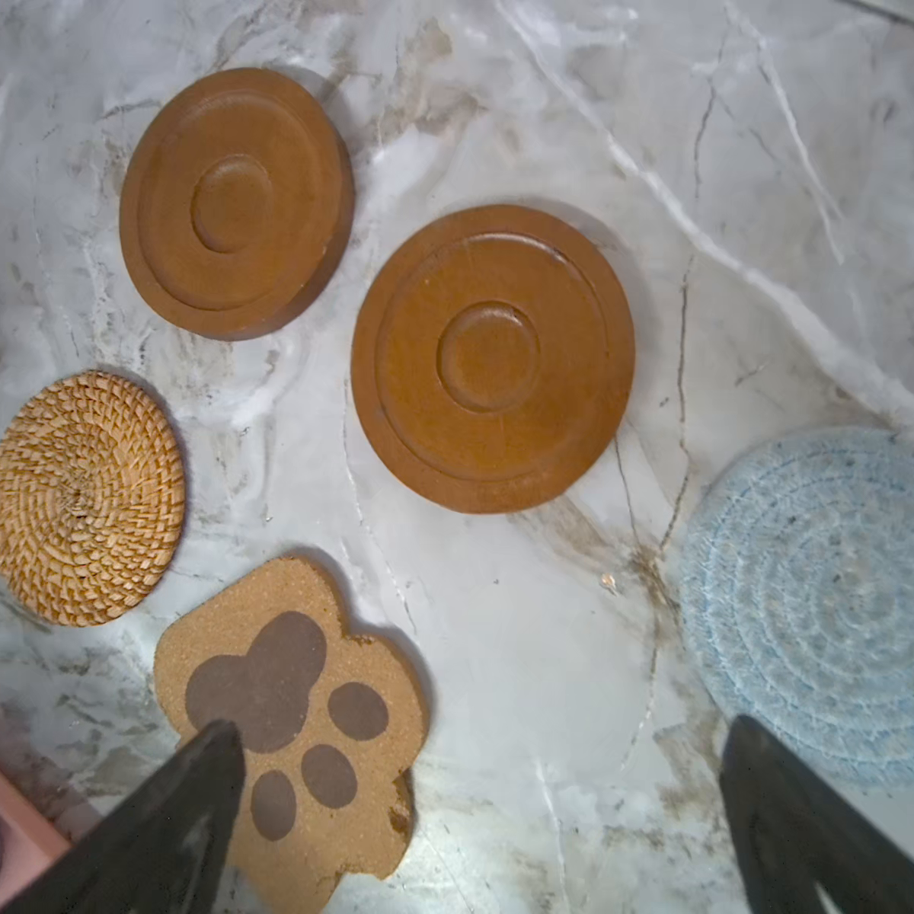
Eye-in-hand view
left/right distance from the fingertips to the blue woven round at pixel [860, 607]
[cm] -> 12.1 centimetres to the right or so.
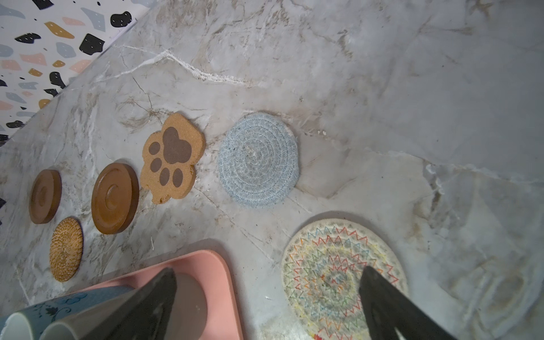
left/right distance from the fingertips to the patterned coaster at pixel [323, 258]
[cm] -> 5.2 centimetres to the right or so.
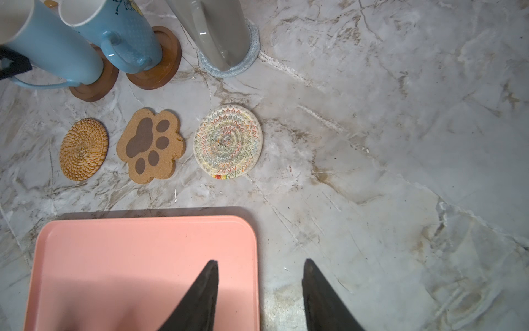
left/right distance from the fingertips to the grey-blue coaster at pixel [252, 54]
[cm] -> 1.5 centimetres to the left or so.
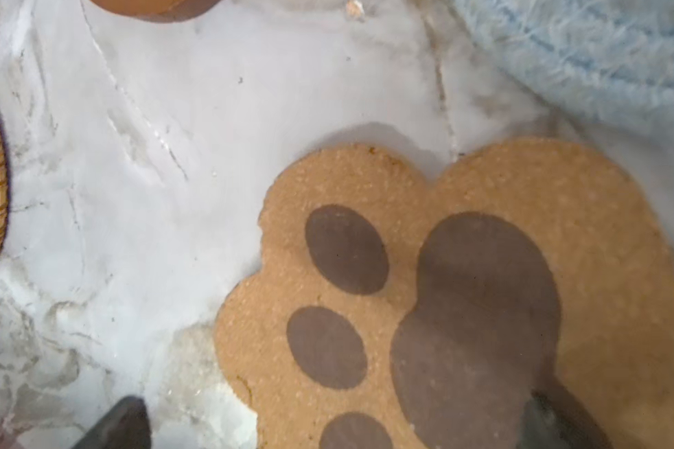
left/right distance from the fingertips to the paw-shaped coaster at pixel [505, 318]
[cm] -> 3.6 centimetres to the right or so.
